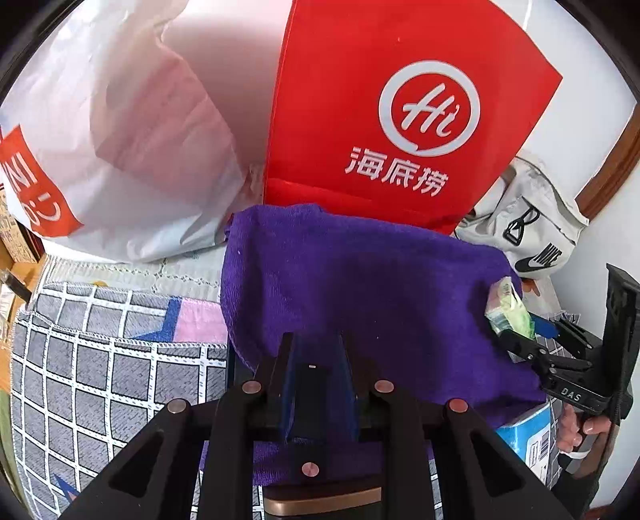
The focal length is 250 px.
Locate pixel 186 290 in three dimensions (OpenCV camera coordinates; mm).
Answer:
(-110, 11, 188)

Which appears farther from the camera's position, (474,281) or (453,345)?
(474,281)

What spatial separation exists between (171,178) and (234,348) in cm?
11.6

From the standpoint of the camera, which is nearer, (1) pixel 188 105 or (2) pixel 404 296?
(1) pixel 188 105

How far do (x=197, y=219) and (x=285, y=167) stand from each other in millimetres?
85

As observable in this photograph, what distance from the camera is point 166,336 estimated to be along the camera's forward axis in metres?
0.165

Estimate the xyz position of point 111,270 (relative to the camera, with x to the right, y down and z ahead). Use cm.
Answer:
(-19.2, -0.7, 17.1)

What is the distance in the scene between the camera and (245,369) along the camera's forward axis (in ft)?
0.468

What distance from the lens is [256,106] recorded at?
0.660 ft

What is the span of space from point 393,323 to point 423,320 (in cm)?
3.5

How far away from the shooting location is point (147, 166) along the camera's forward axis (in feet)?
0.336

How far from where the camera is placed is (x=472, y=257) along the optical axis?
0.265 m

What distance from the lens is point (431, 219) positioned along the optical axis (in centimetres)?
24.0

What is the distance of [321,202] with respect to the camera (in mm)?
224

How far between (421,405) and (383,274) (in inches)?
6.92

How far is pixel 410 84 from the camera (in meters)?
0.121

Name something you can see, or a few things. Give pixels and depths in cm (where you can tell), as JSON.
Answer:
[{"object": "white plastic bag", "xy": [120, 140]}, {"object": "red paper bag", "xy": [400, 100], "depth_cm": 13.3}, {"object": "checked bedcover", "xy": [100, 360]}]

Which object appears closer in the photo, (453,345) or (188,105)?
(188,105)
